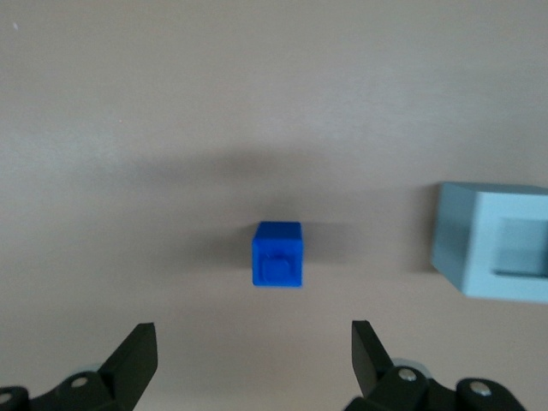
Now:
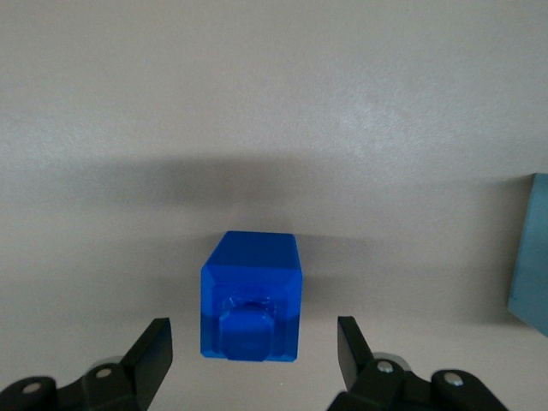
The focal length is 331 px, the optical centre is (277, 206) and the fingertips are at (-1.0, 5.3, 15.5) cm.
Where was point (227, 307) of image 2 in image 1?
[265, 258]
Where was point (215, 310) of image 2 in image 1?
[260, 259]
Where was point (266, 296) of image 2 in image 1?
[286, 253]
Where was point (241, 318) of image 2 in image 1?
[273, 263]
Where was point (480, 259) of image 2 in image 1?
[410, 233]
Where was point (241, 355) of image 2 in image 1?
[274, 281]
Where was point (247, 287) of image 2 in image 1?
[275, 248]
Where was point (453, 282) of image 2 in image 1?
[395, 247]
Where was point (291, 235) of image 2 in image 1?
[299, 223]
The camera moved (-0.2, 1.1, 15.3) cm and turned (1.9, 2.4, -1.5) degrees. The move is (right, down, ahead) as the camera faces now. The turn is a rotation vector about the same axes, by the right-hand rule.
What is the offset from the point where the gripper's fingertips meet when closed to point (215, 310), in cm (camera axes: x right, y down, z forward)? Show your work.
In image 1: (260, 259)
Lens distortion: small
With the camera's turn undone = (260, 259) rotated by (-1.9, -2.4, 1.5) degrees = (244, 270)
Disparity in y = 270 - 310 = -40 px
Pixels from centre = 270 - 206 = 64 px
Depth = (focal length · move down - pixels from centre · move ahead) / disparity = (331 · 1.1 - 64 · 15.3) / (-40) = (364.1 - 979.2) / (-40) = -615.1 / (-40) = 15.4 cm
Right of the camera = (x - centre x) · depth / focal length = (215 - 277) · 15.4 / 331 = -2.9 cm
Down from the camera = (y - centre y) · depth / focal length = (310 - 206) · 15.4 / 331 = 4.8 cm
From the fingertips = (right, down, depth) - fingertips = (-2.9, 4.8, 15.4) - (-1.0, 5.3, 15.5) = (-1.9, -0.5, -0.1) cm
Between the fingers? yes
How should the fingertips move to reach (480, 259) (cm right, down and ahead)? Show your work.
In image 1: (410, 233)
Lens distortion: small
With the camera's turn undone = (410, 233) rotated by (-1.9, -2.4, 1.5) degrees = (394, 247)
Disparity in x = 394 - 480 = -86 px
Pixels from centre = 394 - 277 = 117 px
Depth = (focal length · move right - pixels from centre · move ahead) / disparity = (331 · (-0.2) - 117 · 15.3) / (-86) = (-66.2 - 1790.1) / (-86) = -1856.3 / (-86) = 21.6 cm
Right of the camera ≈ 13.4 cm
Down from the camera ≈ 3.5 cm
From the fingertips = (right, down, depth) - fingertips = (13.4, 3.5, 21.6) - (-1.0, 5.3, 15.5) = (14.4, -1.8, 6.1) cm
Between the fingers? no
